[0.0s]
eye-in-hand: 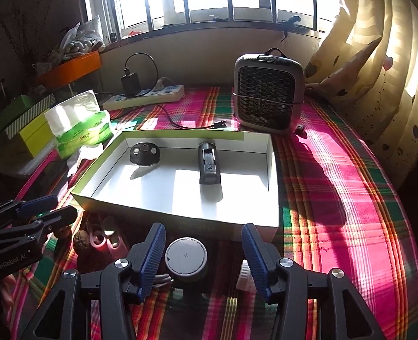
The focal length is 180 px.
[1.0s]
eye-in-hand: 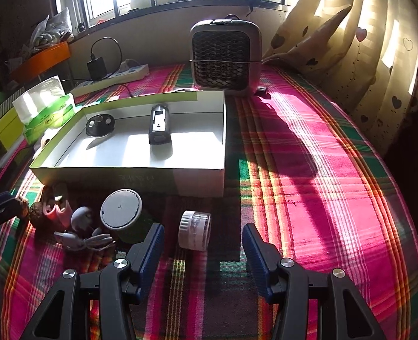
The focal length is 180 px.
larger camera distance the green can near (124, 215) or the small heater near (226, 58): The small heater
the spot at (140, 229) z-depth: 0.124 metres
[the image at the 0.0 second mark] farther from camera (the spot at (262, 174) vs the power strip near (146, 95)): The power strip near (146, 95)
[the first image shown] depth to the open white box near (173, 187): 0.229 metres
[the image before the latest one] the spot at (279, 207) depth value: 0.195 metres
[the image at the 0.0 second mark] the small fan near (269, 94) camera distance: 0.259 metres
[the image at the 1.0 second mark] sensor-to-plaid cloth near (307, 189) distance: 0.157 metres
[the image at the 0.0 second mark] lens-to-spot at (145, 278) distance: 0.069 metres
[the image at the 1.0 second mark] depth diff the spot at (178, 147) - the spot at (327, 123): -0.037 metres
